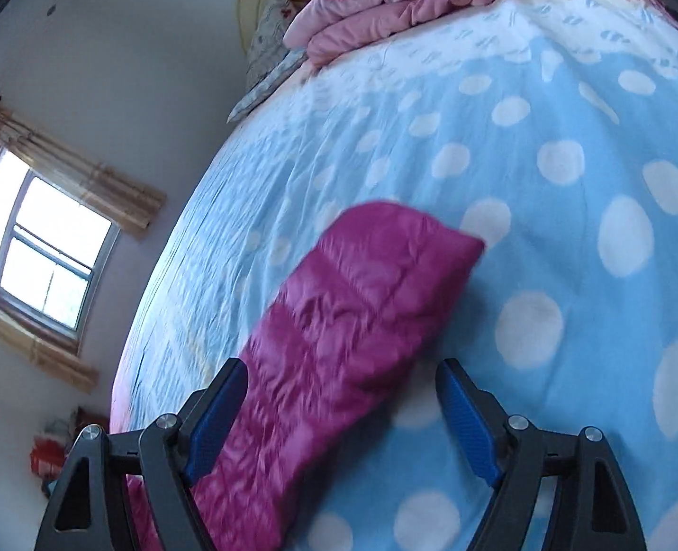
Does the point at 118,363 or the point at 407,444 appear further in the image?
the point at 118,363

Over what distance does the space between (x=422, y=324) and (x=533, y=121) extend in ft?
0.508

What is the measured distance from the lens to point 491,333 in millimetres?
117

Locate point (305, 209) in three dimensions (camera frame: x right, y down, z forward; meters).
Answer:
(-0.033, -0.066, 0.288)

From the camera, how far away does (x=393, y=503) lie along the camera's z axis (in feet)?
0.345

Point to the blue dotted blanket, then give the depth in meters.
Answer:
(574,240), 0.103 meters

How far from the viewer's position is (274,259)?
28.5 cm

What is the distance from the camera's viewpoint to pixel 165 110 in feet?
4.625

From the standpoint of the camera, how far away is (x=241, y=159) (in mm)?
688

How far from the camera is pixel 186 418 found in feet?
0.244

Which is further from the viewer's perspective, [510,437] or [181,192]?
[181,192]

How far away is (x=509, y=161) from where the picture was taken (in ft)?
0.481

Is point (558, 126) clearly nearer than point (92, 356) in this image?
Yes

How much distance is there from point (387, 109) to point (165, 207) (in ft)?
5.838

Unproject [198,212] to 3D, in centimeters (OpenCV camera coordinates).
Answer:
(-43.4, -19.6, 82.4)

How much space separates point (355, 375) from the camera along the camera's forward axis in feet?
0.415

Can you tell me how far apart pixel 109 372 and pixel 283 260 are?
212.6 centimetres

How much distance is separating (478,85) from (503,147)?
96 mm
